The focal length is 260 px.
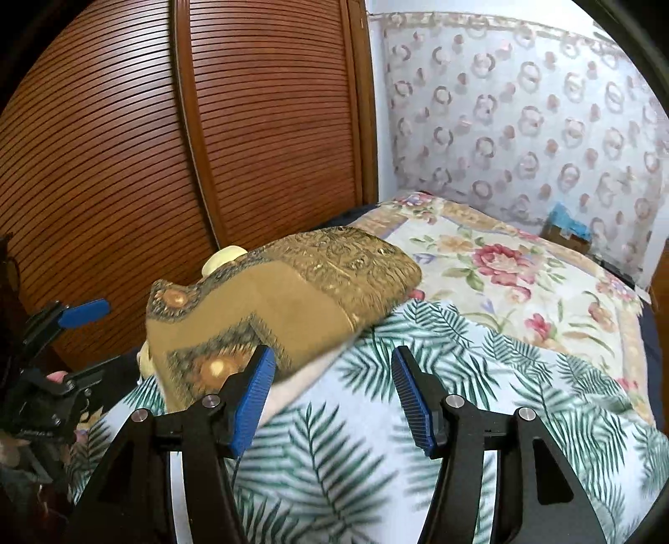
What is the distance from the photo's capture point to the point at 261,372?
10.3cm

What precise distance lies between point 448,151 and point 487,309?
1347 millimetres

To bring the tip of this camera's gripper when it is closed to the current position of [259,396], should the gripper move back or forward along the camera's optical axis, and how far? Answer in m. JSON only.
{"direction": "back", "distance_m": 0.033}

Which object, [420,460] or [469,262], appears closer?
[420,460]

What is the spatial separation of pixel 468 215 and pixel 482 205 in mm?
674

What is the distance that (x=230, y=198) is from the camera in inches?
26.65

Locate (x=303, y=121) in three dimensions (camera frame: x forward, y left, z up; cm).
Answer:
(74.9, 10.6, 55.3)

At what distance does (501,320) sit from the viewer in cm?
53.7

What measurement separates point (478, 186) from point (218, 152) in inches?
60.89

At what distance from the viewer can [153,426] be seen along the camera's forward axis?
0.194 feet

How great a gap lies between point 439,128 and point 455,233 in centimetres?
100.8

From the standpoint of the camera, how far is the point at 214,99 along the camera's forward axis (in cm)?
50.1

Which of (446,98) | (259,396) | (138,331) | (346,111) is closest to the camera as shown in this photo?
(259,396)

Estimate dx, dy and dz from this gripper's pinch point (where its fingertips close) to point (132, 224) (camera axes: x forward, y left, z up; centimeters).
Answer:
(37.1, 51.9, 19.0)

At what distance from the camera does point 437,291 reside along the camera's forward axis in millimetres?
643

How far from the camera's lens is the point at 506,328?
1.688 feet

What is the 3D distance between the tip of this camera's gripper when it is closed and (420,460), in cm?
10.8

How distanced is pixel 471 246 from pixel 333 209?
0.552 meters

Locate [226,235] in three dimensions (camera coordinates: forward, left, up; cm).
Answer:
(71.2, 32.0, 14.4)

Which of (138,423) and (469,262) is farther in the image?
(469,262)

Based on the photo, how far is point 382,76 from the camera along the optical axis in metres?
1.405

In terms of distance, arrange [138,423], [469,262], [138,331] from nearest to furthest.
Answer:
[138,423]
[138,331]
[469,262]

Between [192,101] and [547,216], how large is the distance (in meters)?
1.836

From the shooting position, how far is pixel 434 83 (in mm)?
1222

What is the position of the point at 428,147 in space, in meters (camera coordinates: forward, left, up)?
(1.533, -0.645, 0.948)

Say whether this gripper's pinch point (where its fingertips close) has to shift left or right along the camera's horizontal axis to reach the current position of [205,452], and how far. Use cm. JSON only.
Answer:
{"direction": "left", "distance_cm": 3.5}

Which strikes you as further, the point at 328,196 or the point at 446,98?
the point at 446,98
